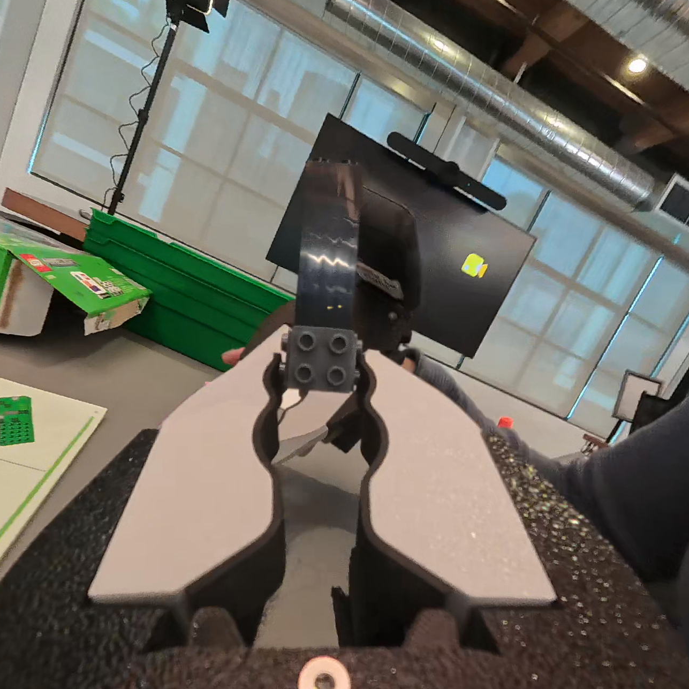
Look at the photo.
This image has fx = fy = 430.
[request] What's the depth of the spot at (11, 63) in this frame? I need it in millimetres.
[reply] 3410 millimetres
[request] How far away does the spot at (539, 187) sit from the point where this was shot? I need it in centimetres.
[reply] 463.8 centimetres
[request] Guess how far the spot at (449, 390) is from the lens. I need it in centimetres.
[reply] 35.3 centimetres
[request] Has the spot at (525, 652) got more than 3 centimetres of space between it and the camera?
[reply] yes
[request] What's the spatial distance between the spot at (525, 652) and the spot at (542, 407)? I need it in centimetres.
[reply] 548.0 centimetres
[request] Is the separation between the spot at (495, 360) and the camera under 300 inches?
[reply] yes
